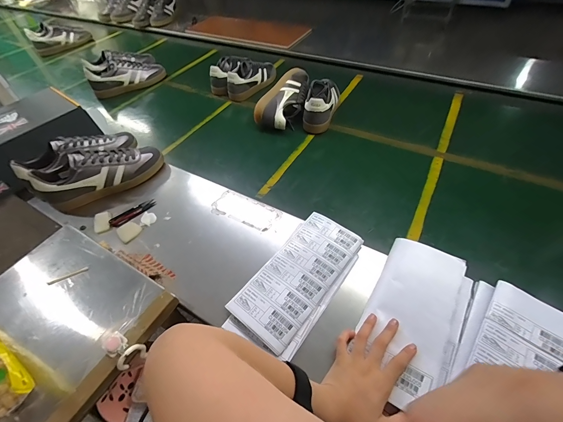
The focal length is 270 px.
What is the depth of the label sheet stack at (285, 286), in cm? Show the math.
Edges: (350, 230), (254, 335)
True size parallel to the image plane ≈ 25.9 cm
Size in pixels = √((350 - 254)² + (335 - 230)²) = 142 px
Distance = focal length · true size / size in pixels = 270 · 25.9 / 142 = 49.2 cm
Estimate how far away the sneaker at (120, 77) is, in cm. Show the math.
Edges: (88, 83), (165, 69)
True size parallel to the image plane ≈ 30.8 cm
Size in pixels = √((165 - 88)² + (83 - 69)²) = 78 px
Distance = focal length · true size / size in pixels = 270 · 30.8 / 78 = 106.6 cm
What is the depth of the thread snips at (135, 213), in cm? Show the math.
Edges: (109, 225), (155, 201)
True size parallel to the image plane ≈ 11.9 cm
Size in pixels = √((155 - 109)² + (225 - 201)²) = 52 px
Distance = focal length · true size / size in pixels = 270 · 11.9 / 52 = 61.8 cm
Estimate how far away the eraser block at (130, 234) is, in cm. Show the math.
Edges: (119, 238), (139, 224)
True size parallel to the image plane ≈ 5.3 cm
Size in pixels = √((139 - 119)² + (238 - 224)²) = 24 px
Distance = focal length · true size / size in pixels = 270 · 5.3 / 24 = 59.6 cm
